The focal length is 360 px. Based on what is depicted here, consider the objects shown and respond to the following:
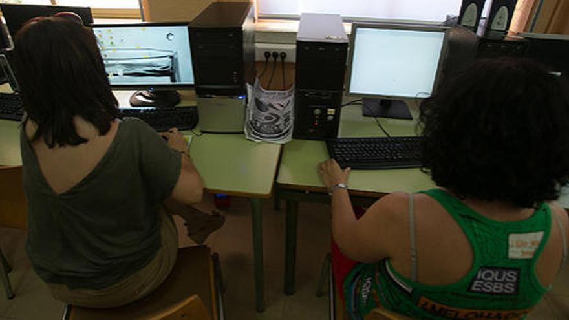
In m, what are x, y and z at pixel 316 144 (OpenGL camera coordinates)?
(0.13, 0.06, -1.43)

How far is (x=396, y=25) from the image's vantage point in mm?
1415

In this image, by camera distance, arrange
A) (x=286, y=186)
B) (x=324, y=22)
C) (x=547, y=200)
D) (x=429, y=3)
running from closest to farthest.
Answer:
1. (x=547, y=200)
2. (x=286, y=186)
3. (x=324, y=22)
4. (x=429, y=3)

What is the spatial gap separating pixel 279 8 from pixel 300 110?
100 cm

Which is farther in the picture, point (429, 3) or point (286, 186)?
point (429, 3)

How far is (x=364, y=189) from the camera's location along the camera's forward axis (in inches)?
46.8

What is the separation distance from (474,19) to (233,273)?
1581 mm

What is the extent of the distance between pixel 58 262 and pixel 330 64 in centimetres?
102

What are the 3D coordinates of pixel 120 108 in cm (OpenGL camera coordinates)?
(-73, 23, -161)

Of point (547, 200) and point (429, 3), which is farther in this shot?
point (429, 3)

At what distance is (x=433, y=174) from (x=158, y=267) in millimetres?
818

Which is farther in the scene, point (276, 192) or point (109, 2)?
point (109, 2)

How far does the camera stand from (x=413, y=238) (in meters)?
0.72

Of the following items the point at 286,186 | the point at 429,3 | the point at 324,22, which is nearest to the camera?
the point at 286,186

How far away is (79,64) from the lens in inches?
32.4

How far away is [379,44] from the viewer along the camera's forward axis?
147 centimetres

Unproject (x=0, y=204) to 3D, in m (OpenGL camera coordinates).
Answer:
(-1.10, -0.17, -1.40)

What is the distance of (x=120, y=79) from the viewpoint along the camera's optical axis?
63.7 inches

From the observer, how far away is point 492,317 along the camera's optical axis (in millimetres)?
766

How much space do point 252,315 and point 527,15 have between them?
78.0 inches

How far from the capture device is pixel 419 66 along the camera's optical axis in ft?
4.93

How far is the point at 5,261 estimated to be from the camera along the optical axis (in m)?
1.63

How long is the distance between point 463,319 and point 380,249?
226 millimetres
